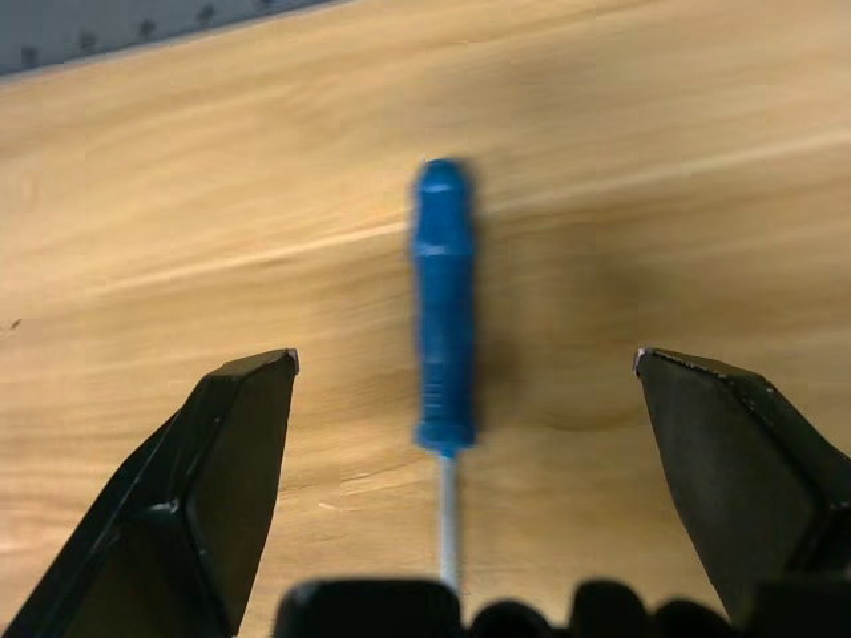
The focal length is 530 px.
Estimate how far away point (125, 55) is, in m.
0.224
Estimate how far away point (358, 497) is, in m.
0.159
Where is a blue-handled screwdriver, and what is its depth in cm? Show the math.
Pixel: (442, 242)
Opposite edges: (422, 375), (472, 375)
Apparent span = 472 - 422 = 50 px
Actual span ≈ 1.5 cm
Distance = focal length * actual span / apparent span = 530 * 1.5 / 50 = 15.9 cm
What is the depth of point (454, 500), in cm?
15.2
